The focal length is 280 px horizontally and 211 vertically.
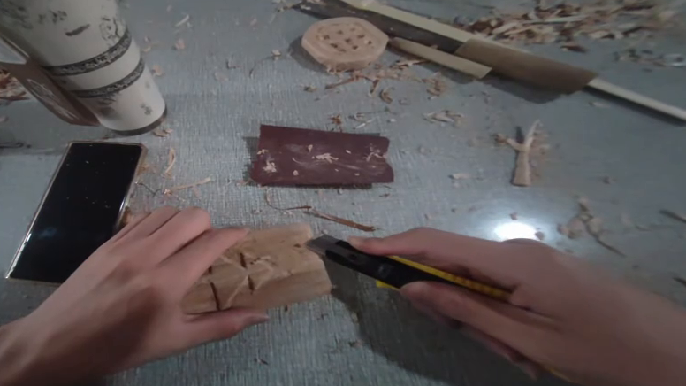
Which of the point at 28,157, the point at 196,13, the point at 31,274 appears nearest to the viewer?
the point at 31,274

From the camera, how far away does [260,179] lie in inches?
8.96

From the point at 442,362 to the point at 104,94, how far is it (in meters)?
0.333

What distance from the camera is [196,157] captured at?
0.228 meters

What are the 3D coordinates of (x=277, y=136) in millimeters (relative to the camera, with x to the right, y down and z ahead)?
(-56, -66, 243)

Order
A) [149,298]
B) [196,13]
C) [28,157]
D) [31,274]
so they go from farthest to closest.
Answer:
[196,13]
[28,157]
[31,274]
[149,298]

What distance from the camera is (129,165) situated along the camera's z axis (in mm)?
196

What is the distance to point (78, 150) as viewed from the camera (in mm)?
188

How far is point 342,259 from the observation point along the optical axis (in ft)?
0.668

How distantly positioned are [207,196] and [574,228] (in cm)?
28.2

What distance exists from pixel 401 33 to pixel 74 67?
0.323m

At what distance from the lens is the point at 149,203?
0.199m

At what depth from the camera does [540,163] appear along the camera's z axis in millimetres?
303

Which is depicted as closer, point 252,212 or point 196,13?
point 252,212

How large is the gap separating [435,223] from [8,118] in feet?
1.410

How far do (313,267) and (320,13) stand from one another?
14.56 inches

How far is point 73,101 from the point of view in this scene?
14.6 centimetres

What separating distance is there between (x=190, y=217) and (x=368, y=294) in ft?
0.477

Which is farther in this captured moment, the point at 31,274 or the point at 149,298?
the point at 31,274

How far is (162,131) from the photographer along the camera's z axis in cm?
22.9

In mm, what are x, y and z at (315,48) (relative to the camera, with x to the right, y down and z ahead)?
(-29, -198, 294)

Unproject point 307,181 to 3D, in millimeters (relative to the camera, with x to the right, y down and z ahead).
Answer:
(-30, -12, 235)
